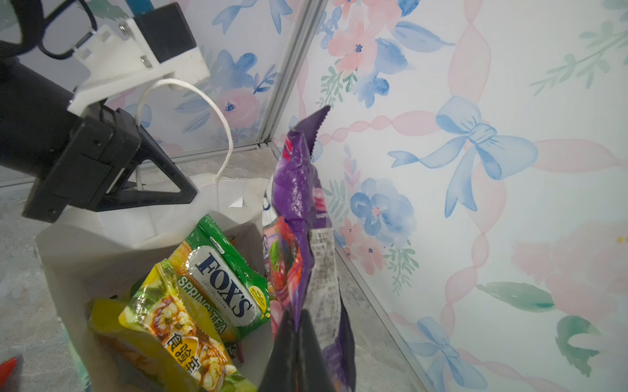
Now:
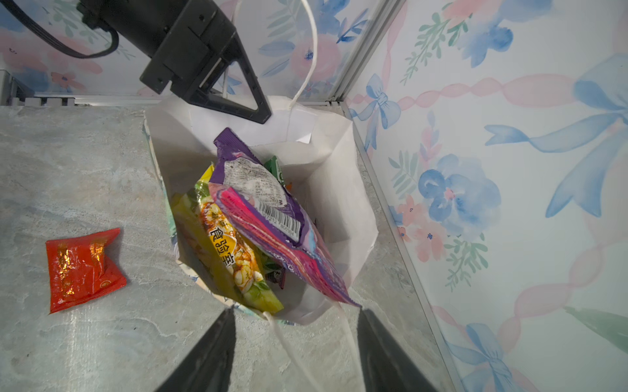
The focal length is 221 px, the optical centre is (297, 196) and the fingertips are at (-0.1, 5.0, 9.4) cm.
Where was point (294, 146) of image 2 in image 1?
[228, 211]
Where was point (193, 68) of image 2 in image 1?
[94, 187]
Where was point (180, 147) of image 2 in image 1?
[91, 254]
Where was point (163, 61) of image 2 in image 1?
[53, 192]
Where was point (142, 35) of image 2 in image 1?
[24, 158]
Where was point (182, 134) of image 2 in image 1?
[92, 241]
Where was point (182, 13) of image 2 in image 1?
[71, 143]
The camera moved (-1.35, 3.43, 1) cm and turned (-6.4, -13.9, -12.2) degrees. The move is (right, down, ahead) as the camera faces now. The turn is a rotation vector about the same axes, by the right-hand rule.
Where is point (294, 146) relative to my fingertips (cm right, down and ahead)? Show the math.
Match in image 1: (228, 211)
Lens distortion: small, but non-square pixels can throw off triangulation
Estimated depth ≈ 27.4 cm
Right of the camera ≈ -0.4 cm
Down from the camera ≈ -5.8 cm
From the fingertips = (right, down, depth) - fingertips = (-0.4, -5.8, 27.4) - (-0.1, 5.0, 9.4) = (-0.3, -10.8, 18.0) cm
Is that point where the fingertips would close? no
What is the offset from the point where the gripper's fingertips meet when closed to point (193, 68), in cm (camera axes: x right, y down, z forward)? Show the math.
Match in image 1: (94, 187)
Lens distortion: small, but non-square pixels can throw off triangulation
Estimated depth ≈ 15.2 cm
Right of the camera ≈ -7.2 cm
Down from the camera ≈ -8.3 cm
From the fingertips = (right, down, depth) - fingertips = (-7.2, -8.3, 15.2) - (-0.1, 5.0, 9.4) = (-7.1, -13.3, 5.8) cm
Is that point where the fingertips would close? no
